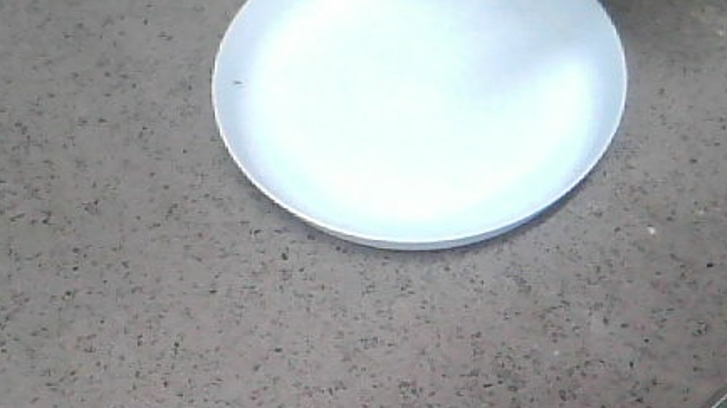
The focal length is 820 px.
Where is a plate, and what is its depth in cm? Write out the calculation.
Location: (415, 101)
Edges: (214, 104), (623, 104)
Size in pixels = 623 − 214 = 409 px
True size ≈ 17.9 cm
Distance = focal length × true size ÷ size in pixels = 820 × 17.9 ÷ 409 = 35.9 cm
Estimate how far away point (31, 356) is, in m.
0.332
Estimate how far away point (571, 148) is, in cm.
36.0
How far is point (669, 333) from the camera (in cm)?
32.6
